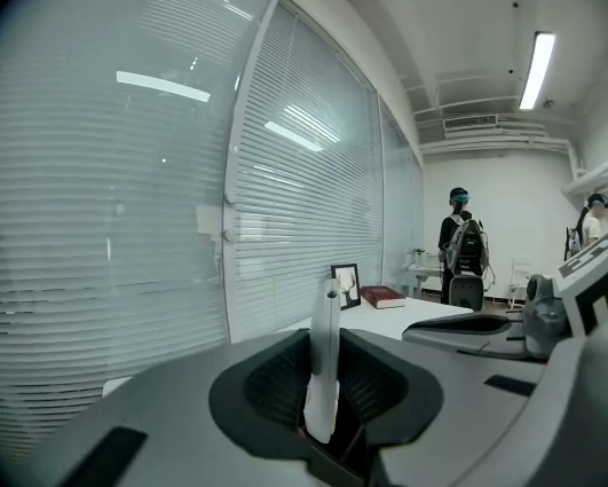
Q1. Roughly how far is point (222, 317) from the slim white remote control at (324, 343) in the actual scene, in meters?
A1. Looks like 0.462 m.

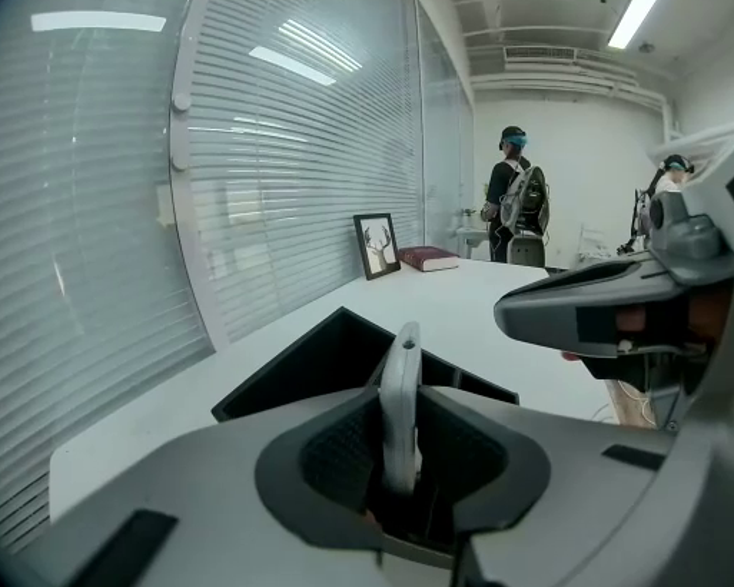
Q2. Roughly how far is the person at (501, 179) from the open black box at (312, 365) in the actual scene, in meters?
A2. Looks like 1.565 m.

